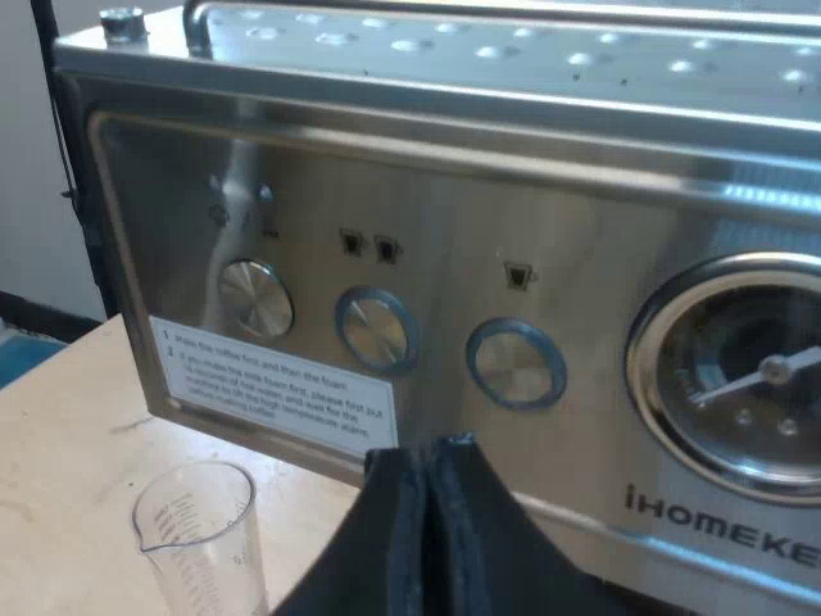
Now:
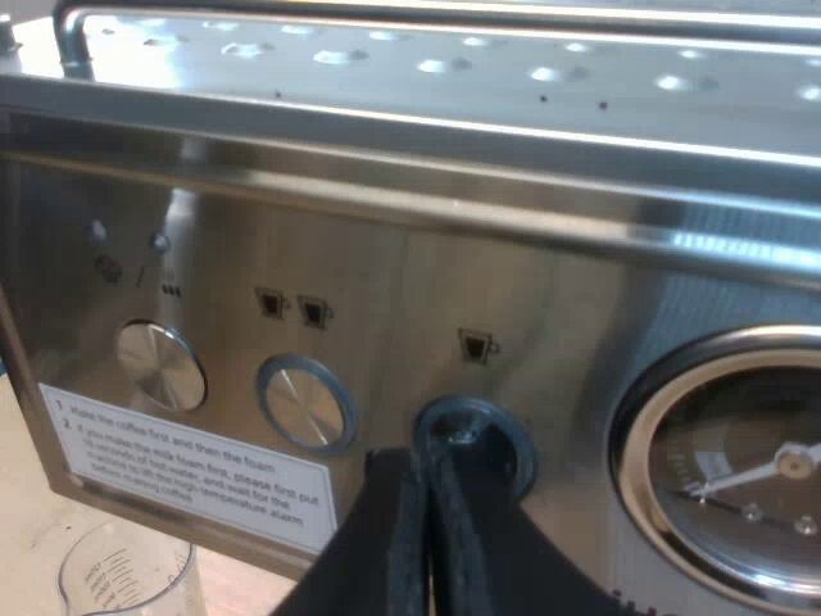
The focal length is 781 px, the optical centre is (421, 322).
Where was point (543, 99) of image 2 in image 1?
[576, 77]
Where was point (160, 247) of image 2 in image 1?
[265, 196]
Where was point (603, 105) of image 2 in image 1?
[624, 82]
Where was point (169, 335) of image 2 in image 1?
[266, 271]
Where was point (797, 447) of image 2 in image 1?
[777, 357]
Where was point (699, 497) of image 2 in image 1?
[699, 402]
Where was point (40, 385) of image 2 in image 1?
[150, 317]
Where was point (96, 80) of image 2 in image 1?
[215, 60]
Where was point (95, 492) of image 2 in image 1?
[190, 412]
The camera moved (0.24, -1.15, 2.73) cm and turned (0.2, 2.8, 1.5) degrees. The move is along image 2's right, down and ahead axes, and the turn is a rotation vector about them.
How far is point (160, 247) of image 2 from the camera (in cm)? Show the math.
In image 1: (265, 196)
Lens distortion: small
Without the rotation = (265, 196) rotated by (-0.2, -2.8, -1.5) degrees = (222, 202)
Disparity in x = 222 - 160 = 62 px
Pixels from centre = 222 - 421 = -199 px
Depth = (focal length · move right - pixels from centre · move ahead) / disparity = (781 · 0.24 - (-199) · 2.73) / 62 = (187.44 - (-543.27)) / 62 = 730.71 / 62 = 11.8 cm
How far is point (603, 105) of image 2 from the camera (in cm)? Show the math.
In image 1: (624, 82)
Lens distortion: small
Without the rotation = (624, 82) rotated by (-0.2, -2.8, -1.5) degrees = (577, 83)
Disparity in x = 577 - 603 = -26 px
Pixels from centre = 577 - 421 = 156 px
Depth = (focal length · move right - pixels from centre · move ahead) / disparity = (781 · 0.24 - 156 · 2.73) / (-26) = (187.44 - 425.88) / (-26) = -238.44 / (-26) = 9.2 cm
